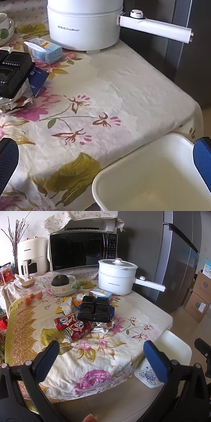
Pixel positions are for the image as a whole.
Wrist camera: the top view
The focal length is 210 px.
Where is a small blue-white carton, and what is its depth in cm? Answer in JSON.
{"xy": [43, 50], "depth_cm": 51.2}
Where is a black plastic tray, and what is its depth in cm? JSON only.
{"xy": [1, 73], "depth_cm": 35.0}
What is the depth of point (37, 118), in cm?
36.7
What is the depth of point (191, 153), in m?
0.385
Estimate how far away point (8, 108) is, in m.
0.357
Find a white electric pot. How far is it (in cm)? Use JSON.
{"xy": [85, 17], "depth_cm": 50.8}
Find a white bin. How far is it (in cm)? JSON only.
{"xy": [160, 201], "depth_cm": 50.0}
